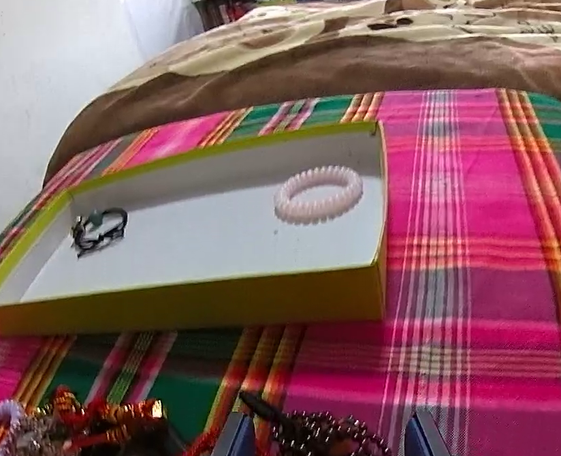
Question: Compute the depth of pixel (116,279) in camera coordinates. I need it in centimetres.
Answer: about 25.7 centimetres

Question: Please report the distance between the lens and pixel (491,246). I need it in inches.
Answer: about 7.6 inches

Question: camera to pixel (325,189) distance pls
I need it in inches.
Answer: about 10.7 inches

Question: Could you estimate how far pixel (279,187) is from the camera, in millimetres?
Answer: about 287 millimetres

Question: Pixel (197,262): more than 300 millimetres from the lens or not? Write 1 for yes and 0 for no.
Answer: 0

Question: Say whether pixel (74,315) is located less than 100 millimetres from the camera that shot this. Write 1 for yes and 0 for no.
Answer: 0

